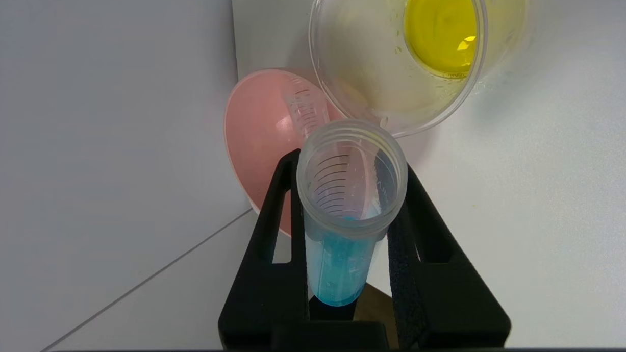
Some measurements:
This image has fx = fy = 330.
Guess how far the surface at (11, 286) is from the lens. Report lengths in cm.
25.3 centimetres.
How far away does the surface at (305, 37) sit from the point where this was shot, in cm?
28.8 centimetres.
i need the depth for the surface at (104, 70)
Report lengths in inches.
9.8 inches.
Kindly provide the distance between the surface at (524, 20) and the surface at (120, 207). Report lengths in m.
0.345 metres.
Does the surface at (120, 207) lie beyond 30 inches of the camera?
No.
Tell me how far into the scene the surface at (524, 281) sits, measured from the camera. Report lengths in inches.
10.5 inches.
